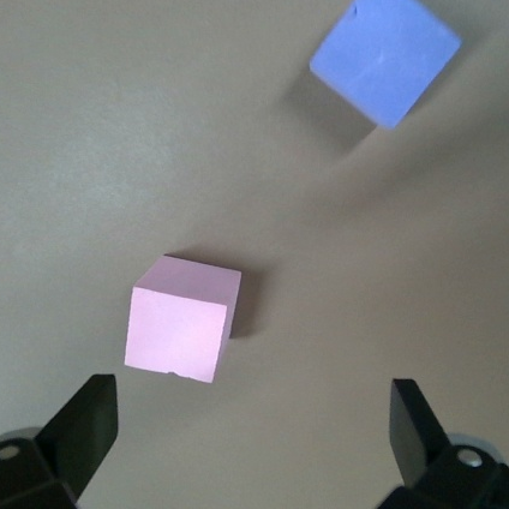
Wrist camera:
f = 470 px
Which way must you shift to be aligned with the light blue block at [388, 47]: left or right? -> Pretty sure it's right.
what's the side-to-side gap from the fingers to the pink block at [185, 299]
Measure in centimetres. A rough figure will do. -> 5 centimetres left or so.
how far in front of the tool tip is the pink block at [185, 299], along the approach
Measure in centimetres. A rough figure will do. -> Roughly 14 centimetres.
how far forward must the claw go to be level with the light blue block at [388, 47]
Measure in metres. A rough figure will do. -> Around 0.10 metres forward.
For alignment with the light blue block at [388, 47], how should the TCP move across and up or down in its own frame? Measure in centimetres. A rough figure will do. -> You'd move 7 centimetres right and 15 centimetres up.
